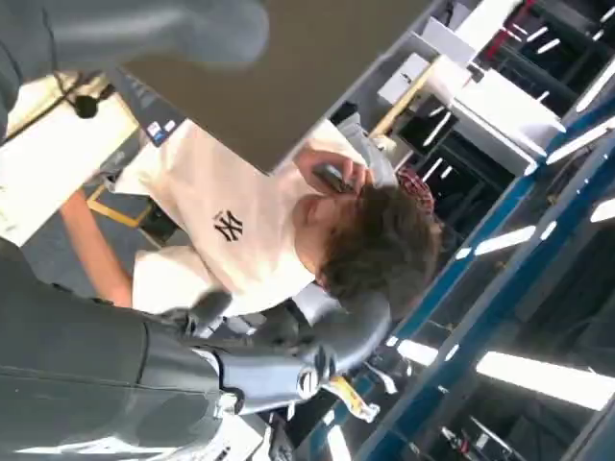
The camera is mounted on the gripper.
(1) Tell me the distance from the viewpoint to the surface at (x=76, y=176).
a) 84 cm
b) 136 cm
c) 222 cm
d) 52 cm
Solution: d) 52 cm
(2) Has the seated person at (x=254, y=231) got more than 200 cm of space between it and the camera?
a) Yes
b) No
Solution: b) No
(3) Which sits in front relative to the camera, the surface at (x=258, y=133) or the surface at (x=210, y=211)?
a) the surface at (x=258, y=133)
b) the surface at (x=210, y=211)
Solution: a) the surface at (x=258, y=133)
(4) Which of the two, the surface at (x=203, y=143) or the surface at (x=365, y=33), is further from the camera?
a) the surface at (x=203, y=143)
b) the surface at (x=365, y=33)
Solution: a) the surface at (x=203, y=143)
